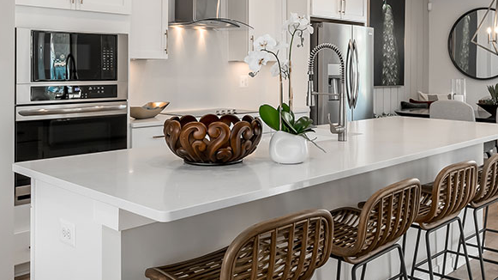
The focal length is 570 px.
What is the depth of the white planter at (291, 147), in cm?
214.5
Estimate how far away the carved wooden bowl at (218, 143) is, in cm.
209.8
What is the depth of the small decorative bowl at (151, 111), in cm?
403.5
